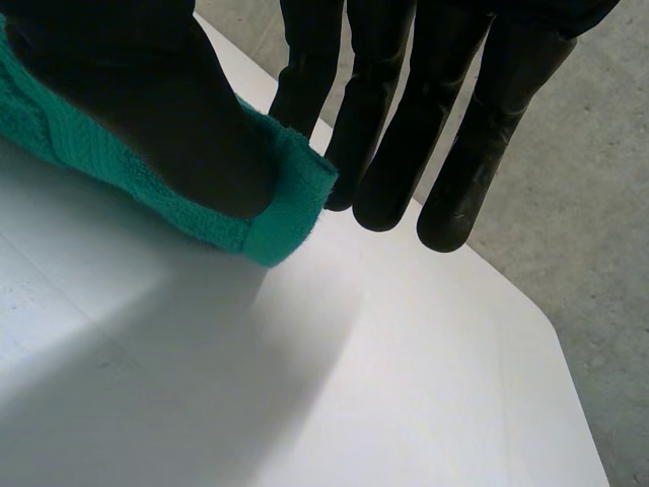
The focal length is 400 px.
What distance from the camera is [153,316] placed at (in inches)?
7.25

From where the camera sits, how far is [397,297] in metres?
0.346

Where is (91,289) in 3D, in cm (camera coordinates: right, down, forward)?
(-10.0, 2.2, 17.4)

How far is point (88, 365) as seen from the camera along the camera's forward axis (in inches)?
6.02

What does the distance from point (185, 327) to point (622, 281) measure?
0.645 m

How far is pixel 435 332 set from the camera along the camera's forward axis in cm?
34.1

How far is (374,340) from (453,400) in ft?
0.242

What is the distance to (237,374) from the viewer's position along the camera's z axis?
0.625 feet

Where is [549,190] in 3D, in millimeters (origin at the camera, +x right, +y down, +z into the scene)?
(335, -73, 582)

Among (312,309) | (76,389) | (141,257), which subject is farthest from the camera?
(312,309)

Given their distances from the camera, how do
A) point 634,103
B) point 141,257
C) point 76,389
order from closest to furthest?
point 76,389, point 141,257, point 634,103

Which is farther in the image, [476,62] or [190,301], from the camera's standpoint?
[476,62]

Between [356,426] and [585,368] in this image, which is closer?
[356,426]

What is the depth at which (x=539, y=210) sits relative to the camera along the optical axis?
59.4cm

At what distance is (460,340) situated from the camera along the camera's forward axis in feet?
1.179

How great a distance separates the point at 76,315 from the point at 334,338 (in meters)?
0.146

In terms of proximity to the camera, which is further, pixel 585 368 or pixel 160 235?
pixel 585 368

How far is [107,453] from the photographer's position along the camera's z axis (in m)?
0.138

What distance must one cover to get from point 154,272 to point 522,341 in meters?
0.426

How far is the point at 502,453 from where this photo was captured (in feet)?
0.913

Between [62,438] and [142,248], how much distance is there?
9.8cm

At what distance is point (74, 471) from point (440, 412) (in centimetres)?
21.4

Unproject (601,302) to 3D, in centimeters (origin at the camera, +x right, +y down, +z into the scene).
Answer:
(42.8, 9.6, 60.3)
